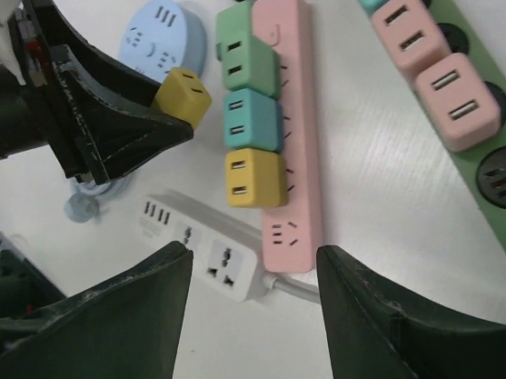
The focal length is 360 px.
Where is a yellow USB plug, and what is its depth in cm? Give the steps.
Position in the image: (183, 98)
Opposite edges: (162, 83), (207, 108)
Size in the image = sqrt((207 - 162)^2 + (108 - 83)^2) = 51 px
Actual size ≈ 4.3 cm
Depth = focal length * actual size / size in the image = 360 * 4.3 / 51 = 30.4 cm
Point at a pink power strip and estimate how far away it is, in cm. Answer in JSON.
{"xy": [282, 16], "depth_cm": 28.5}
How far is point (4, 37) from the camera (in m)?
0.20
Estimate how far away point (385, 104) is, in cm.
26.6
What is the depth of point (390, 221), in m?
0.26
